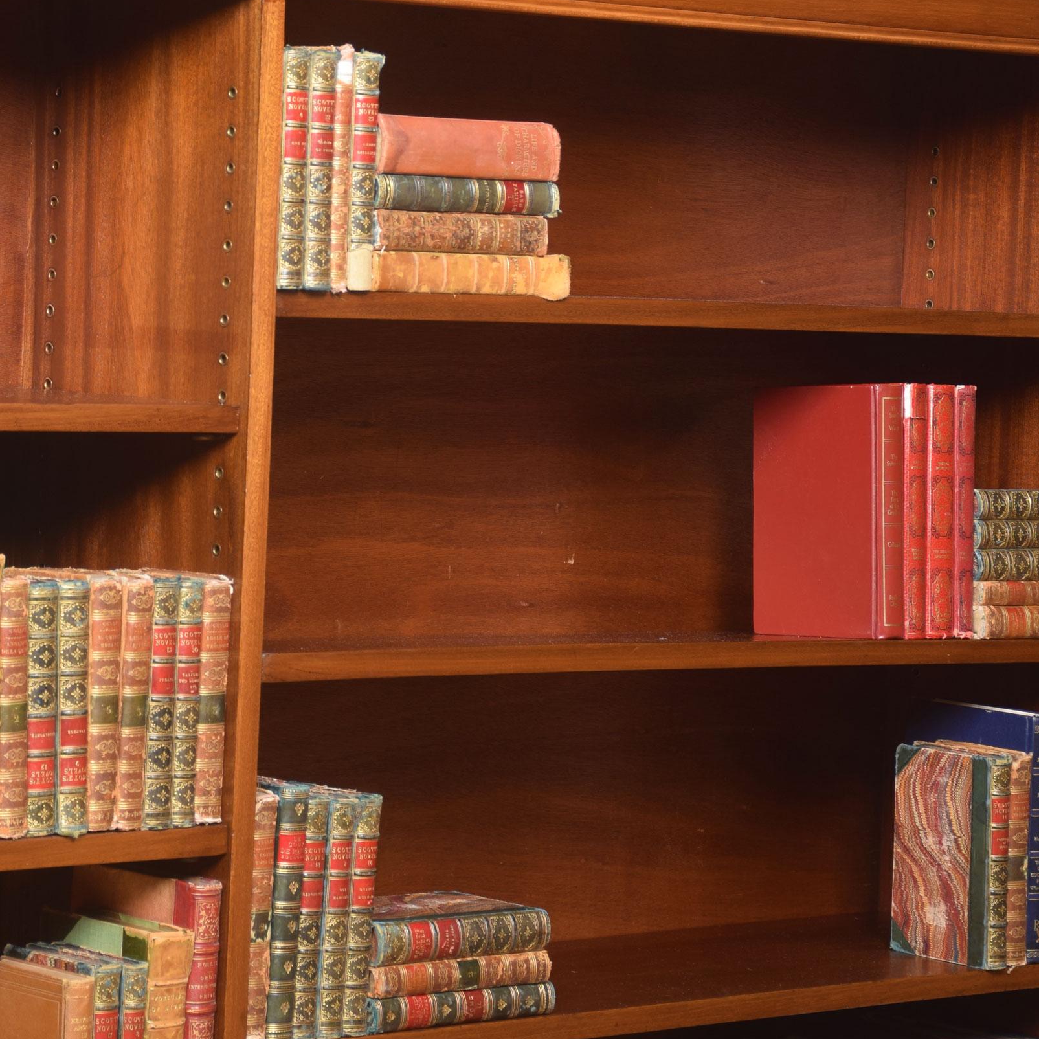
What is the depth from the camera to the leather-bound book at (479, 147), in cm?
258.8
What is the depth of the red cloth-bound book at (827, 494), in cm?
293.8
